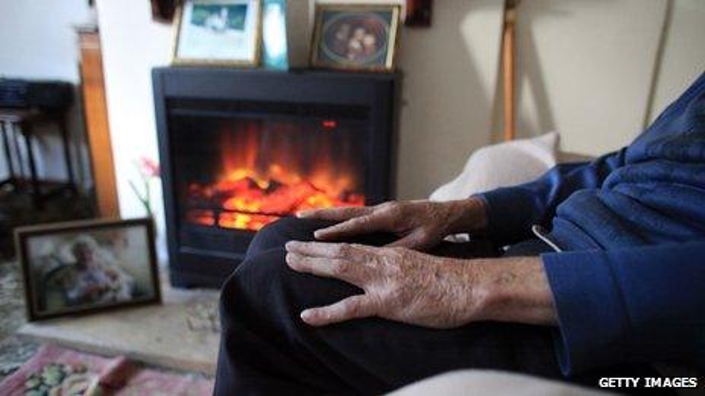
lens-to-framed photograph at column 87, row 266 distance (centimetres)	145
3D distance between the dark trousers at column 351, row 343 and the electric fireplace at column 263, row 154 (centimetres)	93
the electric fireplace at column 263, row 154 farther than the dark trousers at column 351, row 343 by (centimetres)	88
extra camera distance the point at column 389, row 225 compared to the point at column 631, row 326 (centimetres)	25
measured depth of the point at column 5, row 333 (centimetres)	142
